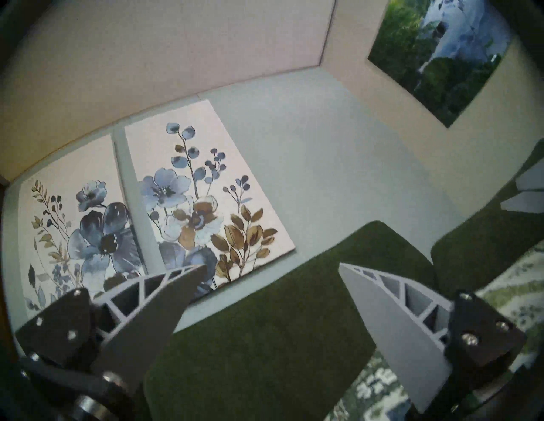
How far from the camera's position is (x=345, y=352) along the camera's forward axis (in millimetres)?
478

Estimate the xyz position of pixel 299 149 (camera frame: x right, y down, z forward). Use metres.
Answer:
(0.192, -0.408, 1.353)

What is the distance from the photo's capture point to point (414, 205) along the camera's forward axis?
127.1cm

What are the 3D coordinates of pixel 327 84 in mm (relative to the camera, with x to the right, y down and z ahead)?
(498, -1126, 1725)

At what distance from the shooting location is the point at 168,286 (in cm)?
8.1

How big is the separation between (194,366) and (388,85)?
1947 millimetres

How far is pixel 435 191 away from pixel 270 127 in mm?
1256

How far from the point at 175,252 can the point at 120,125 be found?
1083mm

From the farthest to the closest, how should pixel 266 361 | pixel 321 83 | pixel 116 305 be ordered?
pixel 321 83 → pixel 266 361 → pixel 116 305

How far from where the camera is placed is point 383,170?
1362 millimetres

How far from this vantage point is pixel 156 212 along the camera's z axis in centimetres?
103.6

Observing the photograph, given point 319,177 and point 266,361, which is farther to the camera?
point 319,177

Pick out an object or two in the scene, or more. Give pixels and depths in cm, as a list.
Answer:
- cushion [317,345]: 50.0 cm

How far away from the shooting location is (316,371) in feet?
1.49

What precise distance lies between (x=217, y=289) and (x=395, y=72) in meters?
1.79

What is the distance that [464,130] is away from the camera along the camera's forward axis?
1.05m

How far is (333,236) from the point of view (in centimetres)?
111.7
